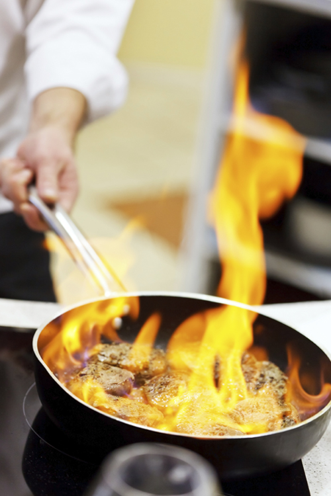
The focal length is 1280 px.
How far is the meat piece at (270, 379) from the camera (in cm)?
135.9
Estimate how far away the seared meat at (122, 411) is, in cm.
126.3
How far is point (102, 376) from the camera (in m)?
1.312
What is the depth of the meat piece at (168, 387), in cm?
131.9
